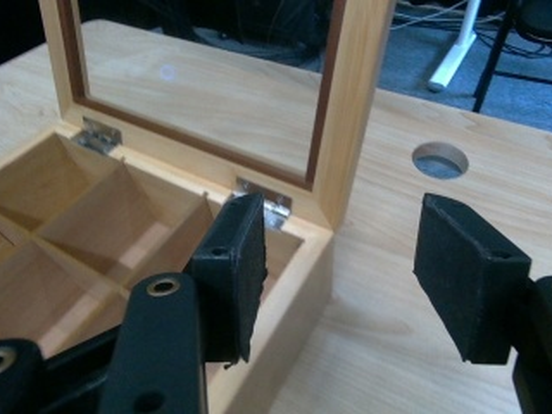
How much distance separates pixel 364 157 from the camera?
340 mm

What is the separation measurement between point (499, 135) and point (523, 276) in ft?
1.087

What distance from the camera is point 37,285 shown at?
9.07 inches

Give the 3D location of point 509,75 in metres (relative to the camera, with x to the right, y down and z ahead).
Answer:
(0.755, -0.427, 1.148)

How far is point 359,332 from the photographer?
237mm

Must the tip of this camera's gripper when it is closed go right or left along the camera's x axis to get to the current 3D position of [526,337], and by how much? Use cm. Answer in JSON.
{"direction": "right", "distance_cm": 2.9}

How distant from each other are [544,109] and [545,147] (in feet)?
3.795

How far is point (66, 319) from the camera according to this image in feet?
0.835

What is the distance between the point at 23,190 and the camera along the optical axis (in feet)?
0.902

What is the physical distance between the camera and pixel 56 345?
244 millimetres

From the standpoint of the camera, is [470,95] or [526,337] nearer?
[526,337]

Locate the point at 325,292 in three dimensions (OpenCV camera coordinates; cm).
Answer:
(3.1, 5.3, 23.2)

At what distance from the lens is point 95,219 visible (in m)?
0.251

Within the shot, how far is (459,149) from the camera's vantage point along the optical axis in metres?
0.334

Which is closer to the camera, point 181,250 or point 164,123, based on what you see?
point 181,250

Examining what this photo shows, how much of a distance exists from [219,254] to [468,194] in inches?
11.20

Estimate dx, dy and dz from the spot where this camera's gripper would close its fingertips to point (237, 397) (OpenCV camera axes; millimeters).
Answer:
(-33, 73, 46)

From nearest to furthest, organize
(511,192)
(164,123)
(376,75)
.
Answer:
(376,75), (164,123), (511,192)

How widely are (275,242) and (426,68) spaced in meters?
1.500

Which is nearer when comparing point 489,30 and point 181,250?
point 181,250

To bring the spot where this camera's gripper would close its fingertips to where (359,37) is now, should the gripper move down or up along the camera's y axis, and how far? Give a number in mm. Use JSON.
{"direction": "up", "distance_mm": 78}

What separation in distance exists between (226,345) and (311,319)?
6.29 inches

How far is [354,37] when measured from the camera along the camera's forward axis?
0.510ft

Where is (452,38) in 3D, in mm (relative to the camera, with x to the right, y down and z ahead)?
(781, -743, 1589)

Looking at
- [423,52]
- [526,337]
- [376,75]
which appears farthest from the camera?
[423,52]

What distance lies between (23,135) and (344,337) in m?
0.382

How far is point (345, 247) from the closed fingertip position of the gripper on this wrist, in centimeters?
17.3
